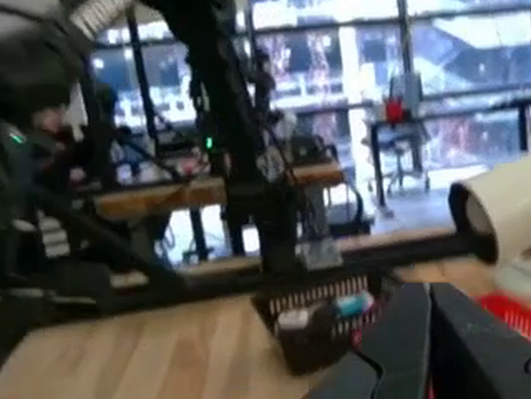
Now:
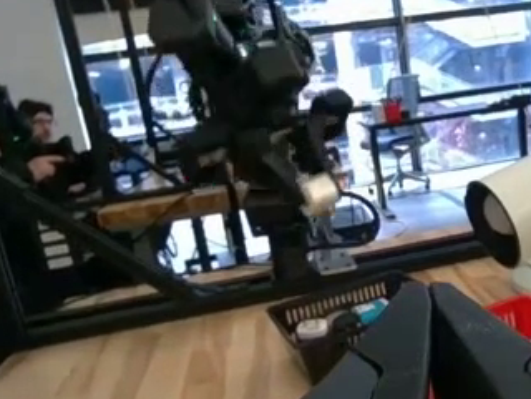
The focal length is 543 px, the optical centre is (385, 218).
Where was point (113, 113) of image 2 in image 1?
[117, 103]
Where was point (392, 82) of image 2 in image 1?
[394, 80]
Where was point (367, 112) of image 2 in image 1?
[368, 109]
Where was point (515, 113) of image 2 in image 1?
[516, 115]
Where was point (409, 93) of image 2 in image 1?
[410, 92]
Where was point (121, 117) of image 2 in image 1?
[125, 107]
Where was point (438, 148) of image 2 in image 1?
[440, 147]
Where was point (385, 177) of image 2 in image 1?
[385, 174]
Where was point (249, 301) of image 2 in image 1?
[235, 292]
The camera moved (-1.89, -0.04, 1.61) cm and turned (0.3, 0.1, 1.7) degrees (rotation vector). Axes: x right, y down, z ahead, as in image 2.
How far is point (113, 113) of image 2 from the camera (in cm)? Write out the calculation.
Same point in image 1: (117, 103)
Lens distortion: small
Without the rotation = (117, 103) rotated by (-0.3, -0.1, -1.7) degrees = (113, 114)
Parallax in y = 114 - 113 = 1 px, too small to triangulate
Depth by eye ≈ 351.8 cm
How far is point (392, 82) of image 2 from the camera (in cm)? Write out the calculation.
Same point in image 1: (394, 80)
Lens distortion: small
Without the rotation = (394, 80) rotated by (-0.3, -0.1, -1.7) degrees = (389, 83)
Parallax in x = 389 - 392 = -3 px, too small to triangulate
Depth by eye ≈ 412.1 cm
